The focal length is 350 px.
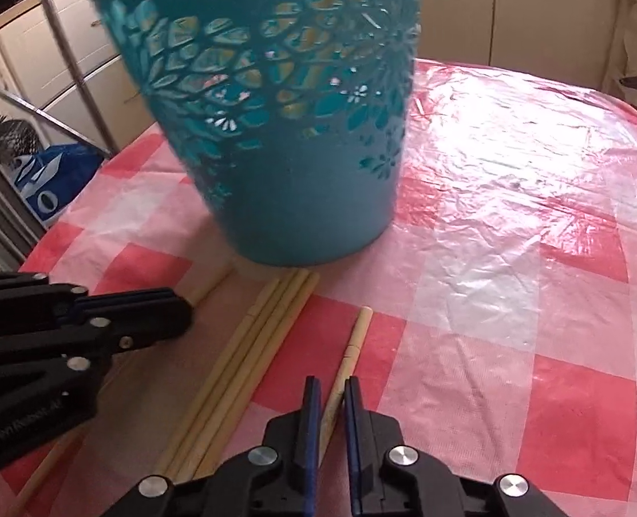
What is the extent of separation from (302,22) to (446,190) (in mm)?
140

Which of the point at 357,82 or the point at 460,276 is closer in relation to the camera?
the point at 357,82

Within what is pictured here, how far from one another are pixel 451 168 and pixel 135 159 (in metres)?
0.254

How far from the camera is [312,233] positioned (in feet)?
0.507

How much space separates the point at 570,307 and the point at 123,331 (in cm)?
19.4

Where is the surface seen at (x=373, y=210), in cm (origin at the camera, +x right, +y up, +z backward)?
(2.5, 2.2, -15.9)

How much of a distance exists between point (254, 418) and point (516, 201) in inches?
7.14

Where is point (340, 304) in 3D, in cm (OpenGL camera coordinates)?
(1.0, -2.0, -15.5)

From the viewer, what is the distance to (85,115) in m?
0.911

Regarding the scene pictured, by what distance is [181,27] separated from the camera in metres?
0.078

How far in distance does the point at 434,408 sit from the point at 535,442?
0.145 ft

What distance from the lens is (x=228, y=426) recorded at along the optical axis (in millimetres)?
123

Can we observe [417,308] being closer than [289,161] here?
No

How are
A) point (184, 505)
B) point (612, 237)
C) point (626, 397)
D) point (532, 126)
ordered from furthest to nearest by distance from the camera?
1. point (532, 126)
2. point (612, 237)
3. point (626, 397)
4. point (184, 505)

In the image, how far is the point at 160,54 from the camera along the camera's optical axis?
0.282ft

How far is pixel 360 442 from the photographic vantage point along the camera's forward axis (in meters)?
0.078

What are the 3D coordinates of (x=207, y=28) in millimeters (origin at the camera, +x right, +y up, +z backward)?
(-31, 64, -78)

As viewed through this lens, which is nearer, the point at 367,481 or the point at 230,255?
the point at 367,481

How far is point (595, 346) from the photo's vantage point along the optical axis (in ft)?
0.392

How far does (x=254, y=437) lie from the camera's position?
12.0 cm

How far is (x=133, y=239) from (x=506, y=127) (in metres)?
0.279

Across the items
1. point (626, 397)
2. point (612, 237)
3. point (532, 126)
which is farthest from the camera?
point (532, 126)

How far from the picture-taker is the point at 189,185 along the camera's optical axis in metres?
0.232
